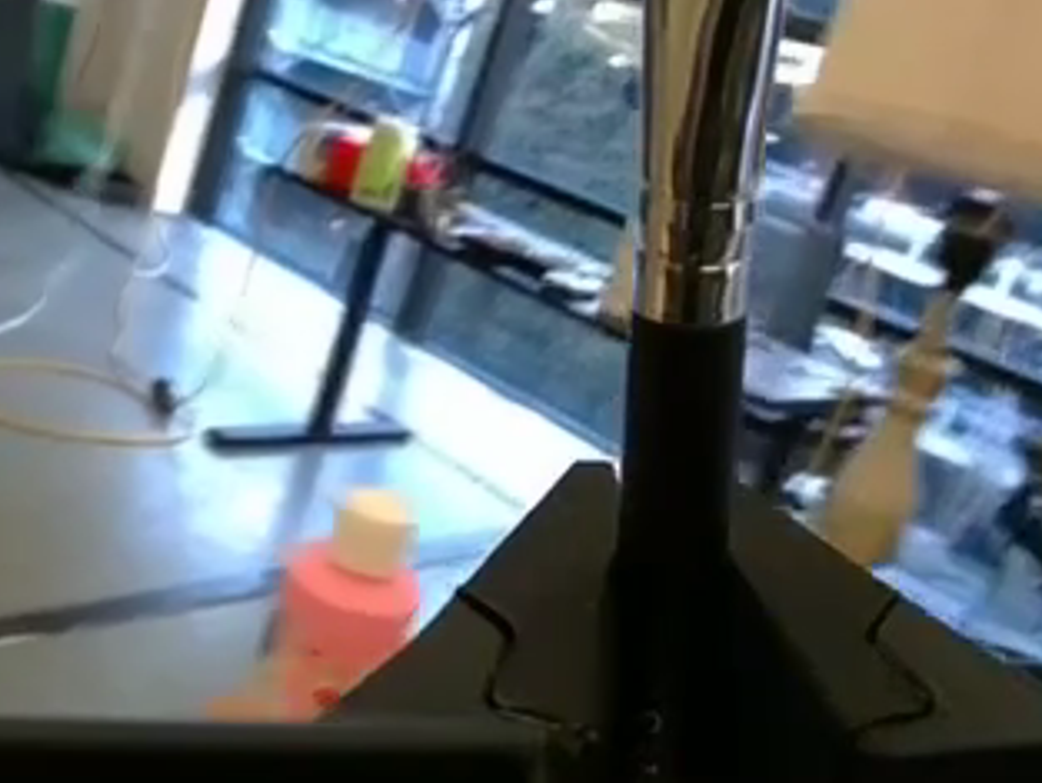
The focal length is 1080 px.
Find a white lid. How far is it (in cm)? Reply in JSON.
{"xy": [374, 524], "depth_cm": 37.1}
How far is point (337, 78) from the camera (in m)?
4.832
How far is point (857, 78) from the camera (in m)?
0.606
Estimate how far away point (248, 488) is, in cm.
274.3
